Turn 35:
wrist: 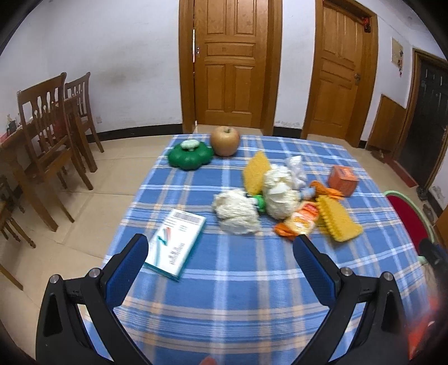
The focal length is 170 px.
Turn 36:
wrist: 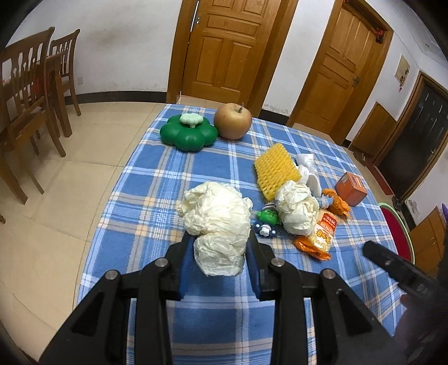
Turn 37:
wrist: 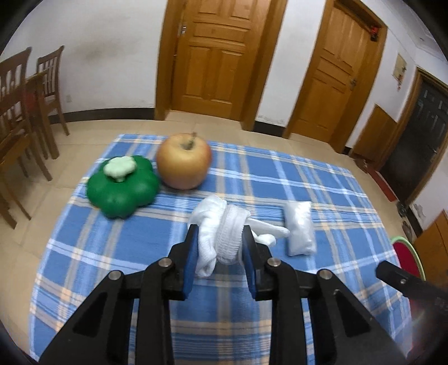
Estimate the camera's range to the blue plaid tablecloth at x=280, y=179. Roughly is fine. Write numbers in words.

eleven inches

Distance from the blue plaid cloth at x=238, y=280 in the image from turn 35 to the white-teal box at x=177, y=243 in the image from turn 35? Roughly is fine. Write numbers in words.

three inches

